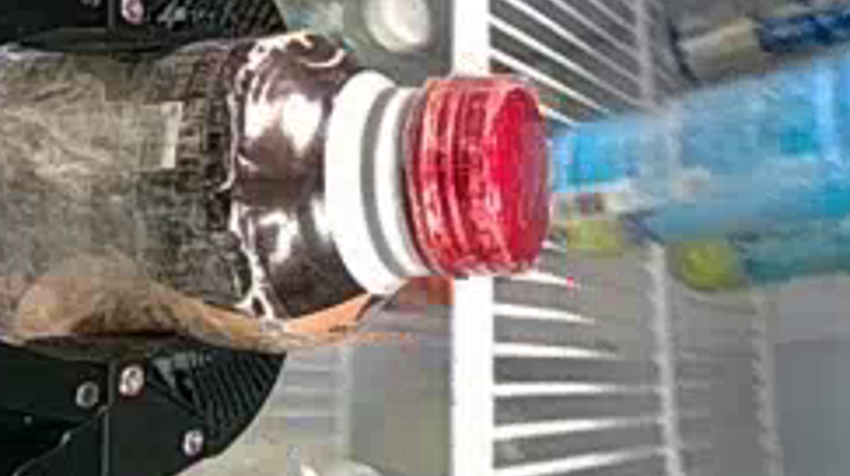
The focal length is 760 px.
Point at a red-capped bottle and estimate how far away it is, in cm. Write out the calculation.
Location: (208, 190)
Endpoints: (225, 43), (225, 344)
Span in pixels = 344 - 43 = 301 px
Physical span ≈ 5.5 cm
Distance = focal length * physical span / span in pixels = 760 * 5.5 / 301 = 13.9 cm
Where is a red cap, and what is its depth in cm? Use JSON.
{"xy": [477, 134], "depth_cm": 13.5}
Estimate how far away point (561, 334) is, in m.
0.38
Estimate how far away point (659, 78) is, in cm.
49.5
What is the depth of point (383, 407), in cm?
58.8
